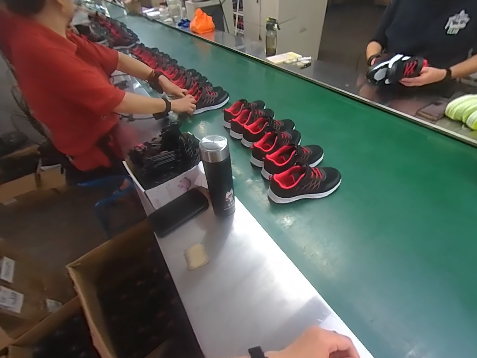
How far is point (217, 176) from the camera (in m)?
0.496
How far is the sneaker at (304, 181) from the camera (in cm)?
62.6
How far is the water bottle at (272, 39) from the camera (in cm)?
137.7
